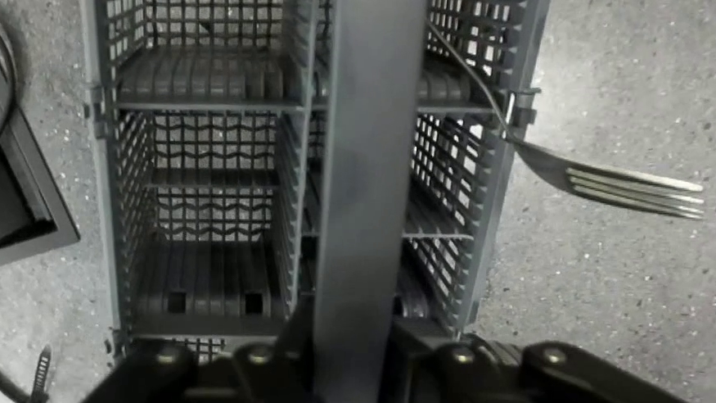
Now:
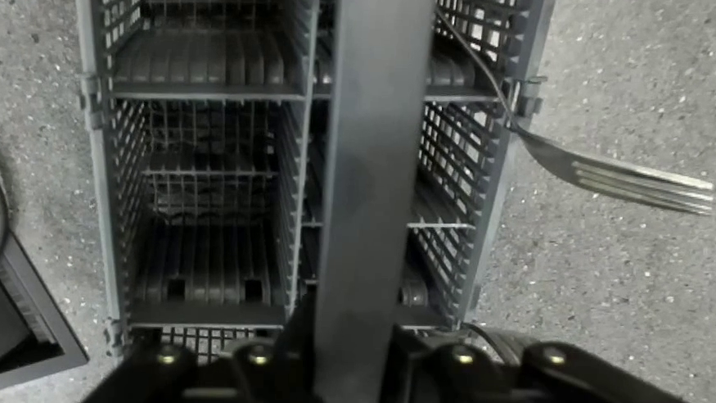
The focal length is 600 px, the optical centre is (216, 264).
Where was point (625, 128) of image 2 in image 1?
[553, 17]
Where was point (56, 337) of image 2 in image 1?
[51, 214]
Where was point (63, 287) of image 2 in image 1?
[60, 162]
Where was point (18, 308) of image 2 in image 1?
[19, 185]
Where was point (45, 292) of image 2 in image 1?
[44, 167]
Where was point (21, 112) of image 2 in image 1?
out of view
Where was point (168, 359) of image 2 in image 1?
on the gripper
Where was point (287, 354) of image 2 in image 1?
on the gripper
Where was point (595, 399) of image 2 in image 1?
on the gripper
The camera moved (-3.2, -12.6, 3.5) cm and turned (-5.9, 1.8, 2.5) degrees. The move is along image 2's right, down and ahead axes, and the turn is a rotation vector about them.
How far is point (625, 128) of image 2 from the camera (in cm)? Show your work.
Match in image 1: (553, 17)
Lens distortion: small
With the camera's turn undone = (553, 17) rotated by (5.9, -1.8, -2.5) degrees = (532, -69)
Disparity in y = -69 - 128 = -197 px
Pixels from centre = -69 - 264 = -333 px
Depth = (focal length * move down - pixels from centre * move ahead) / disparity = (600 * (-12.6) - (-333) * 3.5) / (-197) = (-7560 - (-1165.5)) / (-197) = -6394.5 / (-197) = 32.5 cm
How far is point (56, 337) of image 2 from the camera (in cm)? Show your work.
Match in image 1: (51, 214)
Lens distortion: small
With the camera's turn undone = (51, 214) rotated by (5.9, -1.8, -2.5) degrees = (25, 158)
Disparity in y = 158 - 337 = -179 px
Pixels from centre = 158 - 264 = -106 px
Depth = (focal length * move down - pixels from centre * move ahead) / disparity = (600 * (-12.6) - (-106) * 3.5) / (-179) = (-7560 - (-371)) / (-179) = -7189 / (-179) = 40.2 cm
